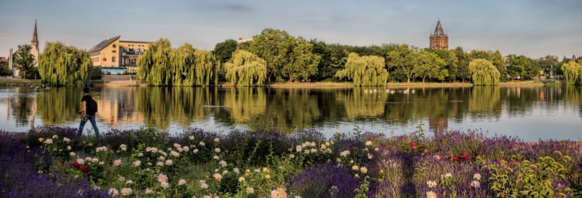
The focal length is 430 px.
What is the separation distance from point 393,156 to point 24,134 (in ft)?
26.5

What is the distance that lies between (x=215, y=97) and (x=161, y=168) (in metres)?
33.1

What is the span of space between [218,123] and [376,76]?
62.2m

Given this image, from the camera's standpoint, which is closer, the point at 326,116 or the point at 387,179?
the point at 387,179

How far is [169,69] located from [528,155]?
198 feet

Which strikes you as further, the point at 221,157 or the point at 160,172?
the point at 221,157

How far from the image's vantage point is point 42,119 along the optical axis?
19.9m

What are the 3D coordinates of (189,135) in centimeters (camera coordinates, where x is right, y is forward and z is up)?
(-229, 968, -83)

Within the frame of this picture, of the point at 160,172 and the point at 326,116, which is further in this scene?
the point at 326,116

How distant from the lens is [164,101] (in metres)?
32.4

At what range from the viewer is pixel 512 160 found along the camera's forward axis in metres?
6.05

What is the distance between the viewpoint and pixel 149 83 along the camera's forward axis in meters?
63.8

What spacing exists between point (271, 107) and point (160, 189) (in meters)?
23.2

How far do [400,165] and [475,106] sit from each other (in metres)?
26.6

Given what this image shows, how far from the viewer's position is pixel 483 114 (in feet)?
81.4

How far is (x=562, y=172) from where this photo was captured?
578cm

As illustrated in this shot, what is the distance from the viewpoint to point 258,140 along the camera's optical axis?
8102mm

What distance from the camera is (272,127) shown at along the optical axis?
699 inches

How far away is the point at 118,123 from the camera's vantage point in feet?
62.0

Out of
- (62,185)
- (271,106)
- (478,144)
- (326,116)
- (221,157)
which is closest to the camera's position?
(62,185)

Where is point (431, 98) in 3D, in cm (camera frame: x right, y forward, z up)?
(1304, 4009, 3)

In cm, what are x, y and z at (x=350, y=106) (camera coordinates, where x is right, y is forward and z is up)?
(411, 3002, -51)

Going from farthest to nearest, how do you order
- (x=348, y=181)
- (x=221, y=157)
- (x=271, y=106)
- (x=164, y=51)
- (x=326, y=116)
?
(x=164, y=51), (x=271, y=106), (x=326, y=116), (x=221, y=157), (x=348, y=181)
